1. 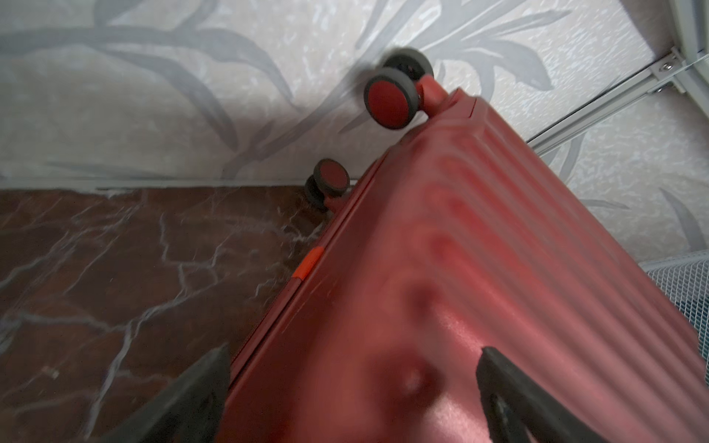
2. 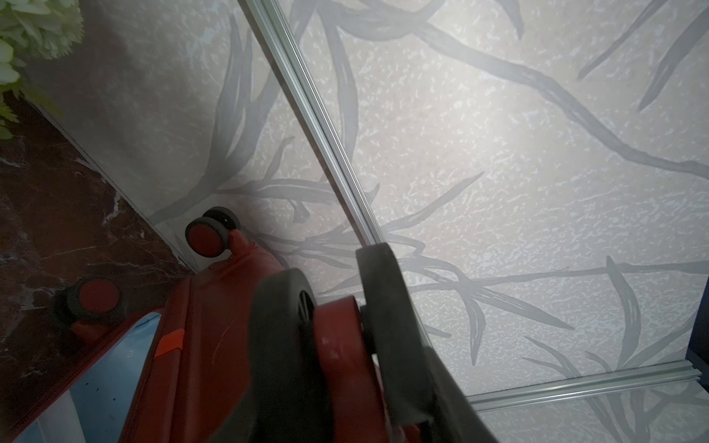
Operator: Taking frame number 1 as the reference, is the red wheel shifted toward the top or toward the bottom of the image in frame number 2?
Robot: toward the bottom
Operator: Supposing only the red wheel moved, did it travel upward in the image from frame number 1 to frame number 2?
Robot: no
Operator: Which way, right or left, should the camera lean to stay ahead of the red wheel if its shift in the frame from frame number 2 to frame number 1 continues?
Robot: right
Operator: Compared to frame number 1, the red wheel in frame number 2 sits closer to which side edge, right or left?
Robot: left
